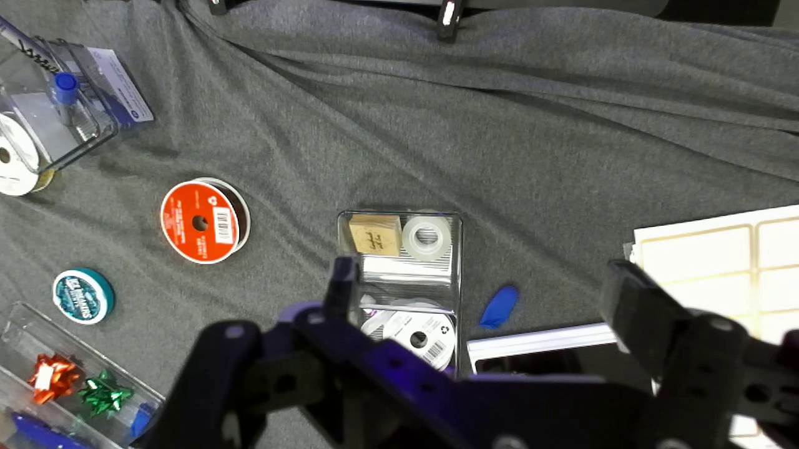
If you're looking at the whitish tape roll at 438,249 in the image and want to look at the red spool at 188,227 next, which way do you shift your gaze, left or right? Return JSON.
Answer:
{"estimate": "left"}
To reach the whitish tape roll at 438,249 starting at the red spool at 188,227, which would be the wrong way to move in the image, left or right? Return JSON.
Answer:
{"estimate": "left"}
